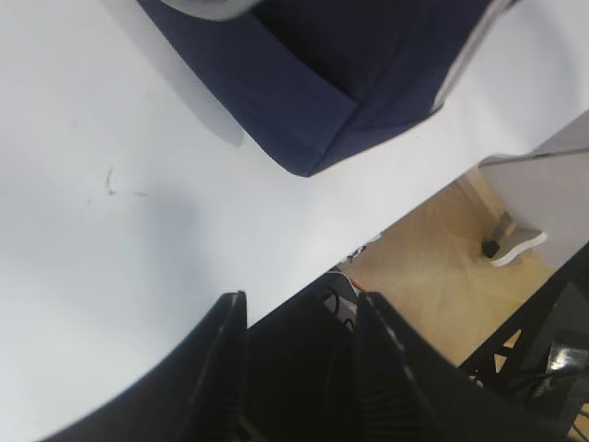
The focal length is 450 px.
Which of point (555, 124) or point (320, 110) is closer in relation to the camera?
point (320, 110)

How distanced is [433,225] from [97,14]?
3.847ft

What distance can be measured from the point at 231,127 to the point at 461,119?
0.782 feet

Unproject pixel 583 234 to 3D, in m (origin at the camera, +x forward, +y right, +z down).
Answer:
(1.193, 0.752, 0.076)

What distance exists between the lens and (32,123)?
12.60 inches

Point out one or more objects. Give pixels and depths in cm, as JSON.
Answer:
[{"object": "bag", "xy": [350, 75], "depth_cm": 21.5}]

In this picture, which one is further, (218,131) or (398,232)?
(398,232)

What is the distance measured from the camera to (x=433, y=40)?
19.5 cm

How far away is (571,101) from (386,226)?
0.284m

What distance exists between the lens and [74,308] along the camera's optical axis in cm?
32.5

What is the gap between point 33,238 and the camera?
0.318 metres

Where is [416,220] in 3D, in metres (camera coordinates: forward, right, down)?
(1.323, 0.355, 0.045)

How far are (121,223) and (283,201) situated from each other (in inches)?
5.11

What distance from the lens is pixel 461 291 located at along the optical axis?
1.393 m

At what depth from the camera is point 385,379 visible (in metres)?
0.089

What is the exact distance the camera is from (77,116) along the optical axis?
13.01 inches

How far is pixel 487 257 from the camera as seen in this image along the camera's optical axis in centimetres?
142.1

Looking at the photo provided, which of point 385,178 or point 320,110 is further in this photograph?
point 385,178
